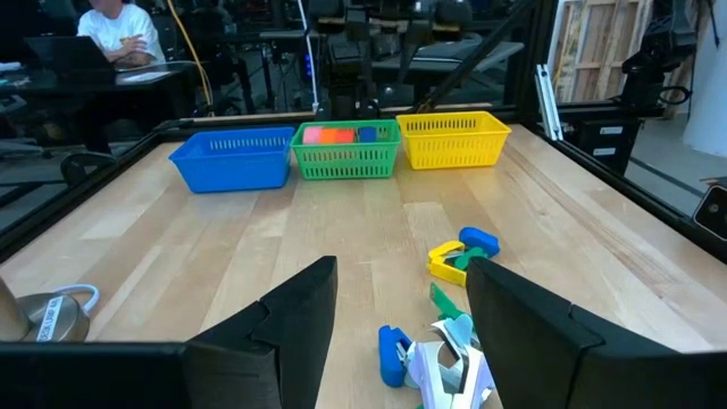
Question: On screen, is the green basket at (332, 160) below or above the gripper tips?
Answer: Above

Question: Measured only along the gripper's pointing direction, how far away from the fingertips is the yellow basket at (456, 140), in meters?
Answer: 0.423 meters

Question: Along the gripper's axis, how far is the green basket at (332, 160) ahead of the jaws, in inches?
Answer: 15.9 inches

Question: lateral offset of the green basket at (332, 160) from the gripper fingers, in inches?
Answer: Left: 2.3 inches

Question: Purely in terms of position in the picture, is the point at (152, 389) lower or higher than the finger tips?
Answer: Lower

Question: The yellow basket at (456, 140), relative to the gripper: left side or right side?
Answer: Right

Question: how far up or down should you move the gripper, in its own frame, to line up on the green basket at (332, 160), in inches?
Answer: Down: 2.2 inches

